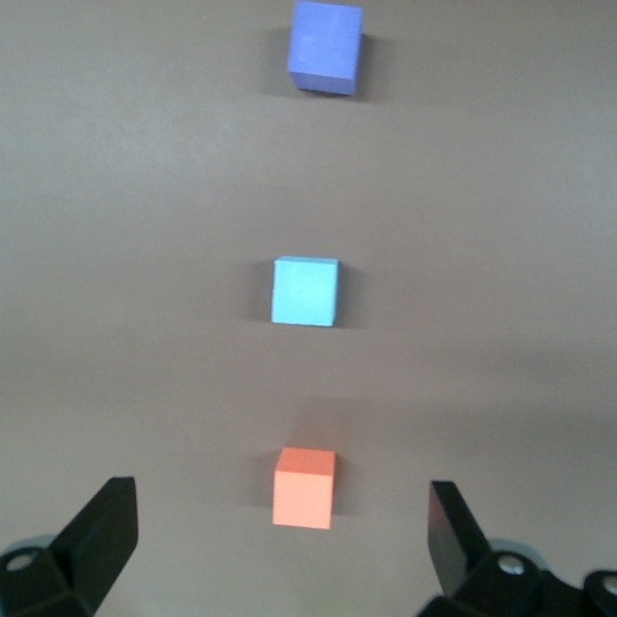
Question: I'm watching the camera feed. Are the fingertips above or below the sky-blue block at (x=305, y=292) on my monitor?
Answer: below

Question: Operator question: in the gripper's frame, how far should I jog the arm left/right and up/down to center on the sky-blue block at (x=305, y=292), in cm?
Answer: 0.1 to the left and 4.1 up

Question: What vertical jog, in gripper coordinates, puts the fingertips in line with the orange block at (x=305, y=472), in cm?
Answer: 15.2 down

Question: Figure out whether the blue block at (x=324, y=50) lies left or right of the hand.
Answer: right

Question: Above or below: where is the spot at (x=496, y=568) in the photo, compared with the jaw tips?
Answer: below

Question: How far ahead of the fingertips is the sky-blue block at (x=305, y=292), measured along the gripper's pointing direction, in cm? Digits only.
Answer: 31.5

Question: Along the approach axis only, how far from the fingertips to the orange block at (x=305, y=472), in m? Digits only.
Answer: 0.346

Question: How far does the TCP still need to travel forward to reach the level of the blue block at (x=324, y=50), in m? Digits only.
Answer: 0.305

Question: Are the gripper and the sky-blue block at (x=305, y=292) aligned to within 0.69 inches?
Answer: no

